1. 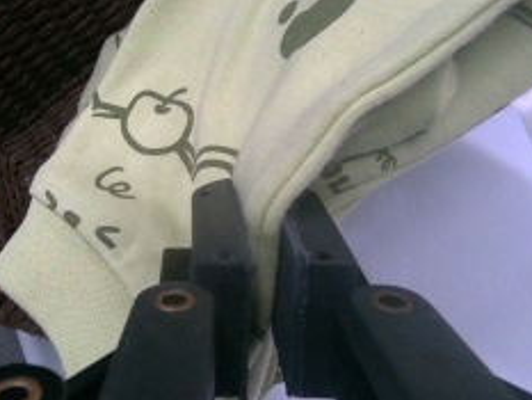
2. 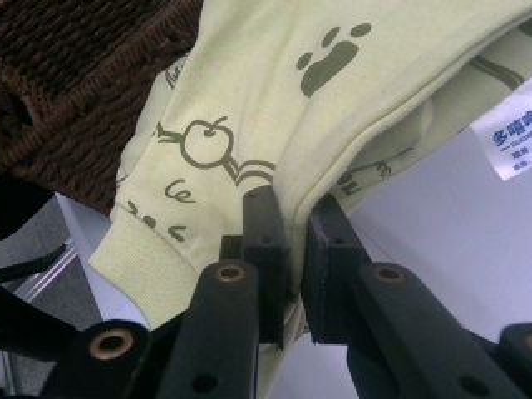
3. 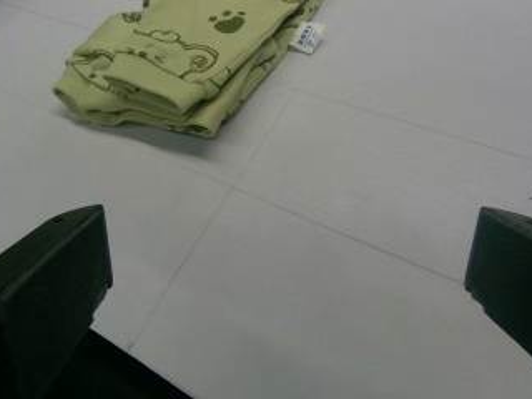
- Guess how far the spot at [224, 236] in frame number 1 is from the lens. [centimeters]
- 8.8 cm
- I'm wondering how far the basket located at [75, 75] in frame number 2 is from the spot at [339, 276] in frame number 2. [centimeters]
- 49.3 cm
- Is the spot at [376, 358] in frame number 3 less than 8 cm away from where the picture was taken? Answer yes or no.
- no
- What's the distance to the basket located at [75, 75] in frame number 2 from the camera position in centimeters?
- 45.5 cm
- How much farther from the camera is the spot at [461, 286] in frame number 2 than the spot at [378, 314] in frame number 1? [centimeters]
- 13.3 cm
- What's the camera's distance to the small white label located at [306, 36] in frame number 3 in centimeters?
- 28.1 cm
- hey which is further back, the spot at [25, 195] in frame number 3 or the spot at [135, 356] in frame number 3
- the spot at [25, 195] in frame number 3
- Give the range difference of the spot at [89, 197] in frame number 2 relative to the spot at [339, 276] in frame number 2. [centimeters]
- 20.3 cm
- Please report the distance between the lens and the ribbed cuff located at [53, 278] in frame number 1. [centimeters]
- 15.2 cm
